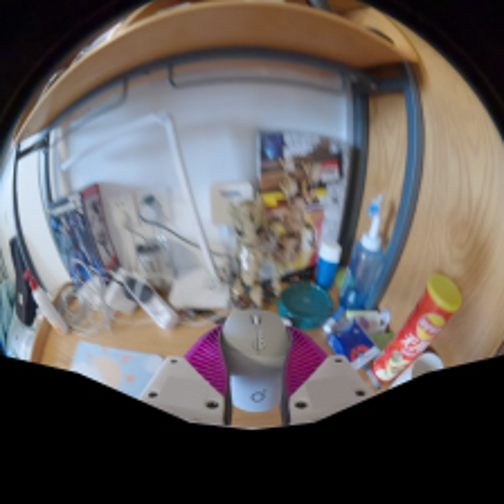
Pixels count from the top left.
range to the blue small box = 30.6 cm
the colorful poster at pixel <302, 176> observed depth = 35.8 cm
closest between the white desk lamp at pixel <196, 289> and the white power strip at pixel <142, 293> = the white power strip
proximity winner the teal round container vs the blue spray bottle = the blue spray bottle
